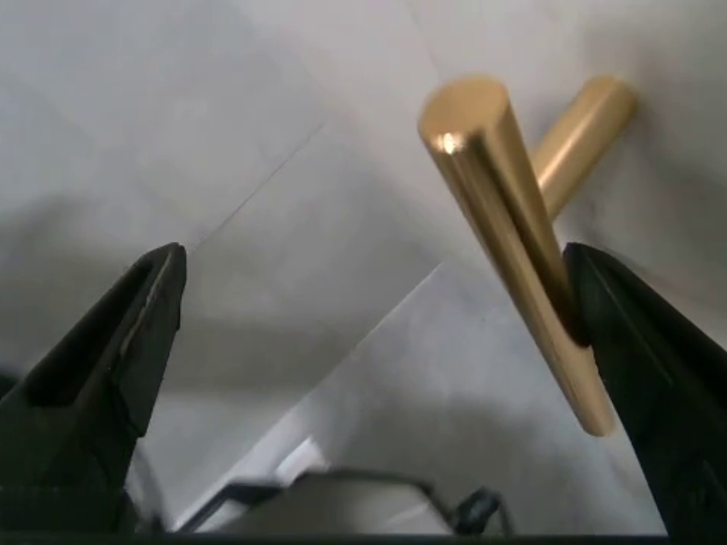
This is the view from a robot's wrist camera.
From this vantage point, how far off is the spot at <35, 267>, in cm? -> 52.4 centimeters
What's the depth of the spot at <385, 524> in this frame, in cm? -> 53.1 centimeters
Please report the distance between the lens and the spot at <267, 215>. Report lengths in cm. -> 62.6 centimeters
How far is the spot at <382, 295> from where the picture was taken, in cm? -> 82.5 centimeters
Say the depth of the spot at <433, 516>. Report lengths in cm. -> 51.3 centimeters
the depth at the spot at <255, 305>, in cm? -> 70.4 centimeters
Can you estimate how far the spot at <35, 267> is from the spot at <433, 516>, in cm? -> 50.2 centimeters
